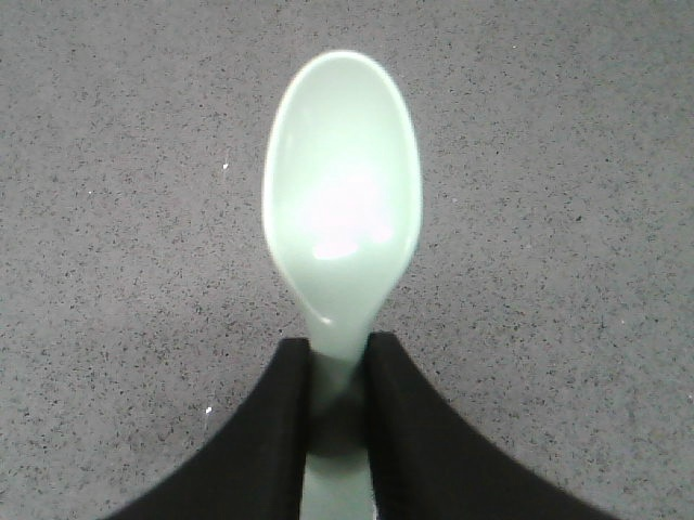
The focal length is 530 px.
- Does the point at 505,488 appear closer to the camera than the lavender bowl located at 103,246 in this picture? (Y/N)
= No lavender bowl in view
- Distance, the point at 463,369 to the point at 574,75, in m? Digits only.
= 0.308
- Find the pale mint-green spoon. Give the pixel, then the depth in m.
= 342,195, 0.132m
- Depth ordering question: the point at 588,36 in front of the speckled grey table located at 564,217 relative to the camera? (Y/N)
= N
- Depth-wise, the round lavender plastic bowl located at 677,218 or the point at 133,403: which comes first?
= Not in frame
